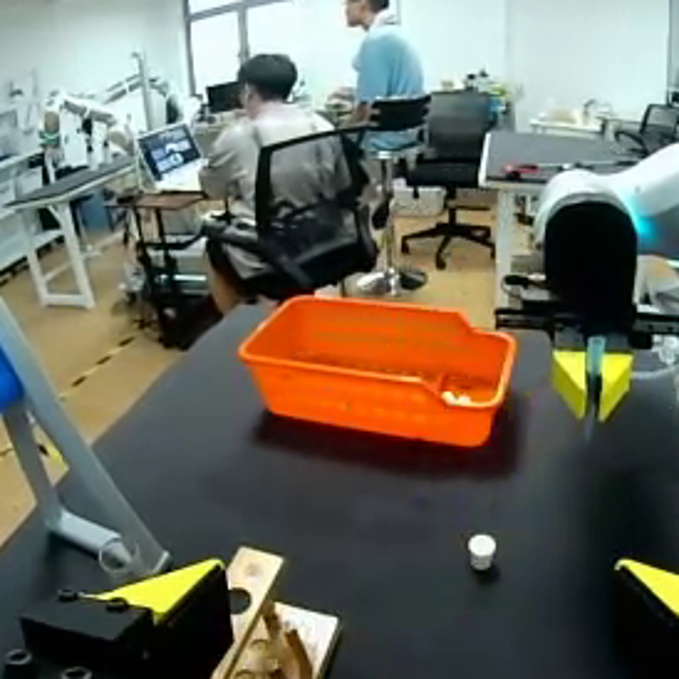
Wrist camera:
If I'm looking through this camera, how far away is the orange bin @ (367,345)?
66.4 centimeters
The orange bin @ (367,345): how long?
31.7 centimeters
